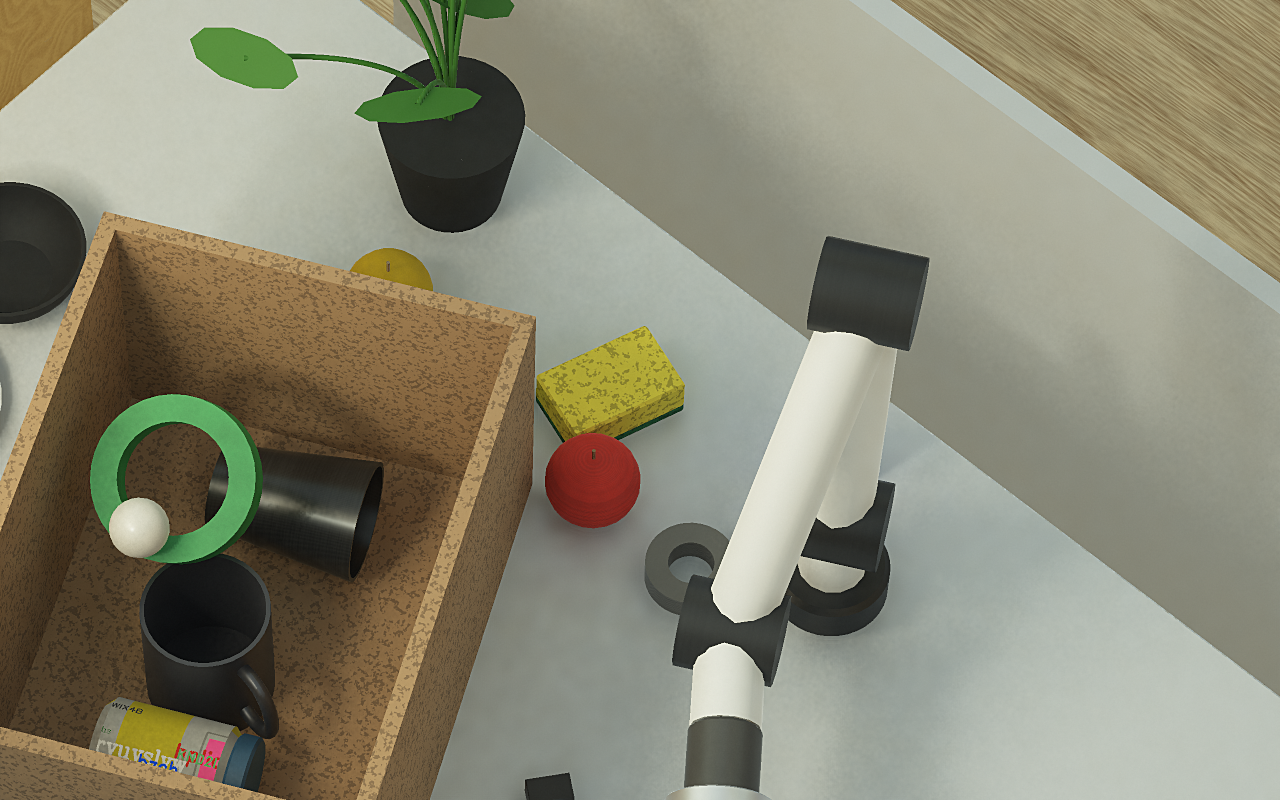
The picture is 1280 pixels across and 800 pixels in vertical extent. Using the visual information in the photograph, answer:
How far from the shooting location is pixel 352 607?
3.797 meters

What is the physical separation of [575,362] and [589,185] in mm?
174

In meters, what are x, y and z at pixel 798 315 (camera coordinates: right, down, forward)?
(0.124, -0.066, 4.320)

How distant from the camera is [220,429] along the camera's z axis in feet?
12.046

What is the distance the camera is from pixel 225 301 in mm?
3734

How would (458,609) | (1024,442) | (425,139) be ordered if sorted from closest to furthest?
(458,609), (425,139), (1024,442)

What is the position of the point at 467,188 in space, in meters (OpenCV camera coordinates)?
(-0.121, -0.149, 3.892)

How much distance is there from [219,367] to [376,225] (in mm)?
209

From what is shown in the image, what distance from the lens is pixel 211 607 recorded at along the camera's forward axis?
3.759 metres

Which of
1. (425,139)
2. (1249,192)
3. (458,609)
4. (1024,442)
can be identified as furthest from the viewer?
(1249,192)

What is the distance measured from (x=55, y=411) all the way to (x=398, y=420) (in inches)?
10.67

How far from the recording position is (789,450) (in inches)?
140.72

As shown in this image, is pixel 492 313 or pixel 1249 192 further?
pixel 1249 192

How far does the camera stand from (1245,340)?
386.7cm

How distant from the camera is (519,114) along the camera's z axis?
3902 mm

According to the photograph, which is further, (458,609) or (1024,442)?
(1024,442)

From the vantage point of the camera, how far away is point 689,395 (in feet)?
12.783

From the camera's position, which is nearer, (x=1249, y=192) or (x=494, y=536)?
(x=494, y=536)

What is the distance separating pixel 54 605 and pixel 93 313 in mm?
226

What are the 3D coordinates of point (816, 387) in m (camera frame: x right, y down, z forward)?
(0.113, -0.008, 3.552)

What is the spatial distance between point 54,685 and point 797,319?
811mm

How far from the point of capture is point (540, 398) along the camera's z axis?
3.876 metres

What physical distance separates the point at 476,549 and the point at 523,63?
79.5 cm
